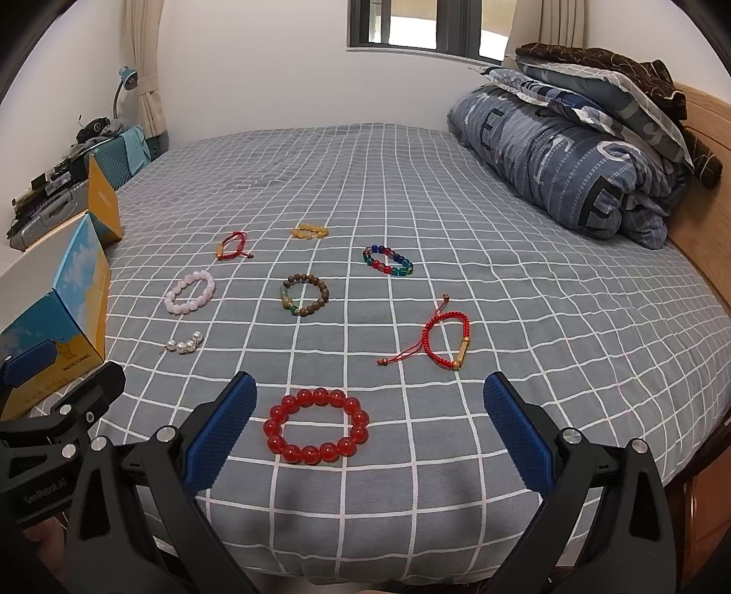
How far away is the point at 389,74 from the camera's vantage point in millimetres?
923

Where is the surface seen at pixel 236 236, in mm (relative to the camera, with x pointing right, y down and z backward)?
(-227, -104, -423)

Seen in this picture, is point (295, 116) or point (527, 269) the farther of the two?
point (295, 116)

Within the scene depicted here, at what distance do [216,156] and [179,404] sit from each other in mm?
1051

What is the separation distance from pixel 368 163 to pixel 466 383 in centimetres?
76.7

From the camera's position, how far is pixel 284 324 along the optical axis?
0.913 feet

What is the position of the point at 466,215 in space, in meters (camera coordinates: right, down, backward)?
(0.183, -0.163, -0.518)

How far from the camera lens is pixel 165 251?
389 mm

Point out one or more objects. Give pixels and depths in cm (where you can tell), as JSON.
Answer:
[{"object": "red bead bracelet", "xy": [316, 425]}, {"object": "red cord bracelet", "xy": [446, 341]}, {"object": "grey checked bed", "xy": [457, 183], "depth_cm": 70.3}, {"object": "brown bead bracelet", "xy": [304, 295]}]

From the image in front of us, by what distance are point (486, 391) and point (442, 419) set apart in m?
0.11

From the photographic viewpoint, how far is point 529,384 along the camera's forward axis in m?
0.23

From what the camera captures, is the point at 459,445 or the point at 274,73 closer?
the point at 459,445

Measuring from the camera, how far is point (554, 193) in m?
0.51

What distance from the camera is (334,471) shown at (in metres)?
0.17

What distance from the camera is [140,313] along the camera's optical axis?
10.77 inches

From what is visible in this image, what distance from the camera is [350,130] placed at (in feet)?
3.37

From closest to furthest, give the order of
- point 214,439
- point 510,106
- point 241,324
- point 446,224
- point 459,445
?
point 214,439 < point 459,445 < point 241,324 < point 446,224 < point 510,106

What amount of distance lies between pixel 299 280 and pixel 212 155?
3.181 ft
